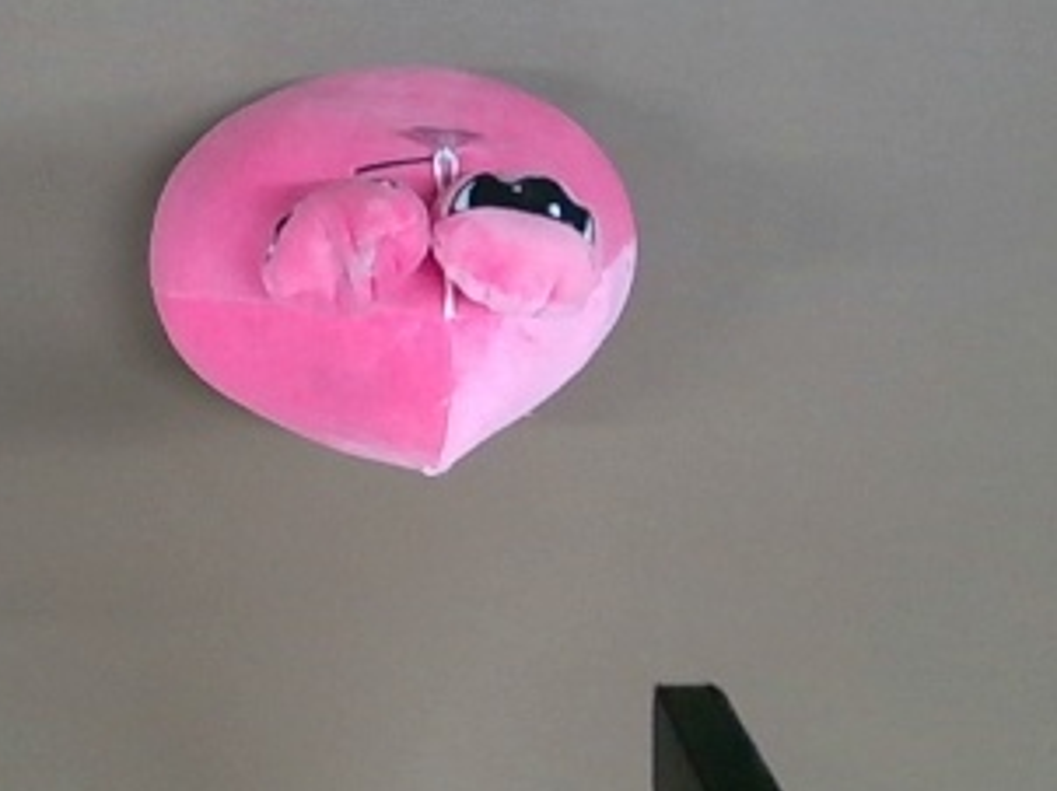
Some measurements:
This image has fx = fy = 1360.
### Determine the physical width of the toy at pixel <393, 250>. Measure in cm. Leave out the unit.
17.1

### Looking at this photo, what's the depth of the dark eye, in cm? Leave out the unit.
43.8

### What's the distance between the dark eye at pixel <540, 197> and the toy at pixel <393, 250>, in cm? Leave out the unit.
5.1

